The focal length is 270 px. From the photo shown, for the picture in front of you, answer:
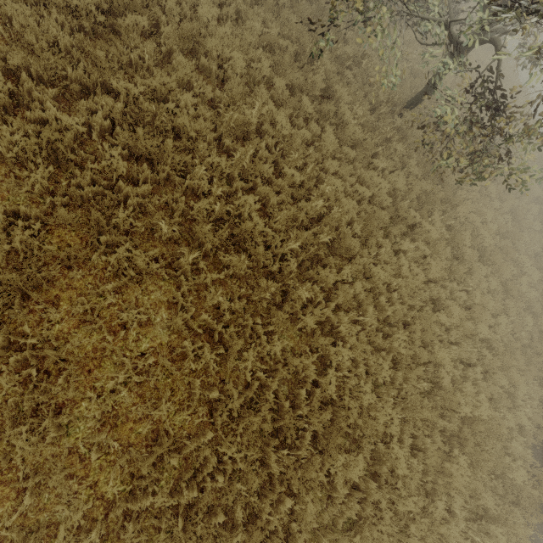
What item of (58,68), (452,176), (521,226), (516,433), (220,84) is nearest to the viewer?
(58,68)

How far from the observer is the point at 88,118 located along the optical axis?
4980 mm

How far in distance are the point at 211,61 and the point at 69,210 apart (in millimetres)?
4969

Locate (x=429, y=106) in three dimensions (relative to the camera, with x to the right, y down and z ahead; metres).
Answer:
(6.72, -7.00, 11.52)

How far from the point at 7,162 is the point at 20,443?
13.2ft

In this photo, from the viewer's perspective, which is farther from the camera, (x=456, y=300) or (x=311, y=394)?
(x=456, y=300)

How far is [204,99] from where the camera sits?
6074 millimetres

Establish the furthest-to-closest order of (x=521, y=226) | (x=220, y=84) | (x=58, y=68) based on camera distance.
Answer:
(x=521, y=226)
(x=220, y=84)
(x=58, y=68)

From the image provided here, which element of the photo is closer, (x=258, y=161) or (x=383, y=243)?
(x=258, y=161)

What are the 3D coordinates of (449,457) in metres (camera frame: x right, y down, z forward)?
(4.37, 4.58, 6.68)

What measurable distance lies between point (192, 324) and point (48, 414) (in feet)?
7.11

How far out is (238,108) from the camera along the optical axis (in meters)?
6.00

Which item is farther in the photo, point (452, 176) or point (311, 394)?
point (452, 176)

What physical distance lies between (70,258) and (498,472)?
10.7 metres

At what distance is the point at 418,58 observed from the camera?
41.0 ft

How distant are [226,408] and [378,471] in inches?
143

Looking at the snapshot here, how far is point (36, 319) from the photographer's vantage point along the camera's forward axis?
3.85m

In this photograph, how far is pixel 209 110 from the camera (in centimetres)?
604

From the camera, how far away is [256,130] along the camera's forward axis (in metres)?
6.91

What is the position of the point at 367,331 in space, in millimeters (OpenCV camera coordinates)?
(2203, 1368, 6211)

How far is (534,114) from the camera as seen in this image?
5.33m

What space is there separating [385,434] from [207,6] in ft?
36.8

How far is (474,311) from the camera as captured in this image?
8531mm
